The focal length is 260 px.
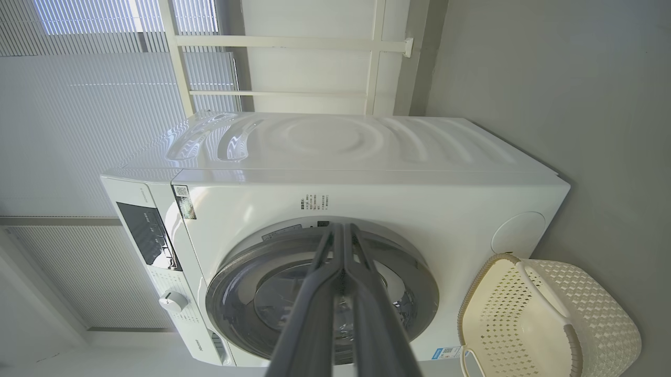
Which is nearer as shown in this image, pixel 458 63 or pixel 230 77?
pixel 458 63

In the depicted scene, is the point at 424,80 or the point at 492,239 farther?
the point at 424,80

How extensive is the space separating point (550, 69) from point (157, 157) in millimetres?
757

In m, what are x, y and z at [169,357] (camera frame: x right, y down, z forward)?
(-1.056, 1.085, 1.589)

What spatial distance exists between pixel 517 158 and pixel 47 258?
2.347m

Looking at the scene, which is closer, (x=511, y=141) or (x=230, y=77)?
(x=511, y=141)

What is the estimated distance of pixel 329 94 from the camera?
1076 mm

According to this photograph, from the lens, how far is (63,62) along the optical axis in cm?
97.9

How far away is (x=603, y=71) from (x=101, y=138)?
1.665 metres

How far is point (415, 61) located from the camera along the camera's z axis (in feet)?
3.112

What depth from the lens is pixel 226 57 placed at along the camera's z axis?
1.010 meters

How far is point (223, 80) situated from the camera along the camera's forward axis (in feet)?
3.448

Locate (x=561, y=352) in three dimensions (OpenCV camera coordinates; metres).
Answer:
(0.430, 0.312, 0.460)

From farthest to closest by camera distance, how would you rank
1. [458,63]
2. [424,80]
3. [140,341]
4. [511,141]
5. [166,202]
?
[140,341]
[424,80]
[458,63]
[511,141]
[166,202]

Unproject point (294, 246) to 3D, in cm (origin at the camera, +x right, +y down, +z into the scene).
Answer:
(-6.3, 9.3, 40.1)

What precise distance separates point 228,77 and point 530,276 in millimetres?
1159

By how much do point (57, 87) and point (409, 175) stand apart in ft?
4.864

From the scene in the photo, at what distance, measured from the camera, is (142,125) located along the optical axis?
1117 millimetres

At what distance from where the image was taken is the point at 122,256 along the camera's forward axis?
1462mm

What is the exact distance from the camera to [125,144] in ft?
3.787

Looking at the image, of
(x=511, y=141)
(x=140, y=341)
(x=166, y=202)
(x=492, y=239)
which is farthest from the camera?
(x=140, y=341)

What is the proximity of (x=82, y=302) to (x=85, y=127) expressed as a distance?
130.4 centimetres

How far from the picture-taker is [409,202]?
415 mm
